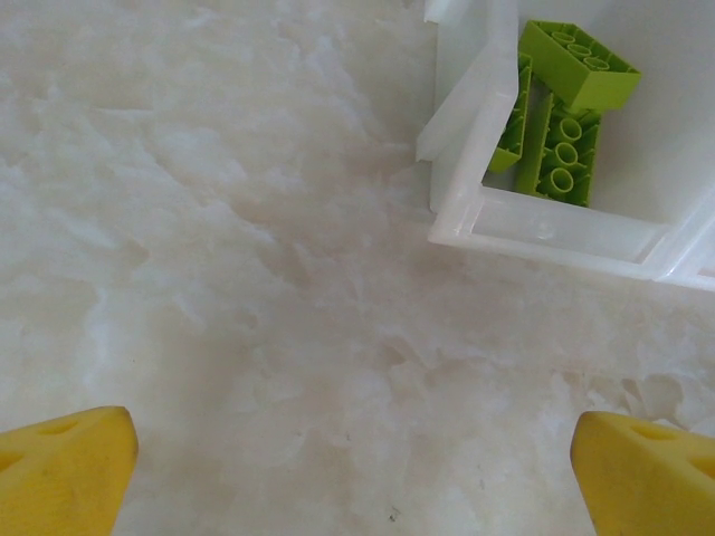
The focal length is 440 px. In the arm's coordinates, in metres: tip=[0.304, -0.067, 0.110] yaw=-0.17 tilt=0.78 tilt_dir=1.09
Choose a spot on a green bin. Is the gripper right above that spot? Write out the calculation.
Green bin: pixel (559, 229)
Where the gripper would land: (286, 414)
Error right in the image ≈ 0.109 m
Error up in the image ≈ 0.079 m
Image right, in the arm's axes = (cos(yaw), sin(yaw)) = (cos(-0.17), sin(-0.17)) = (0.986, -0.169)
Image up, in the arm's axes = (-sin(yaw), cos(yaw)) = (0.169, 0.986)
Move = error right · image right + error up · image up = 0.109 · (0.986, -0.169) + 0.079 · (0.169, 0.986) = (0.121, 0.059) m
Target = tip + move = (0.304, -0.067) + (0.121, 0.059) = (0.425, -0.008) m
Distance to move = √(0.121² + 0.059²) = 0.135 m
Lined up (within 0.02 m)? 0.135 ≥ 0.02, so no
